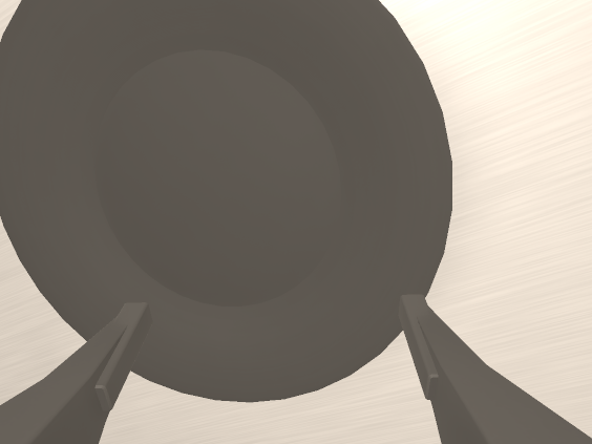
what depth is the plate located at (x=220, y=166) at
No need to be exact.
23 centimeters.
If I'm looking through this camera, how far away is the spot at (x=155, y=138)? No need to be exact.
23 centimeters.
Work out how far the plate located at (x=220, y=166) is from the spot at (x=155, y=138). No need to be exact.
4 centimeters.
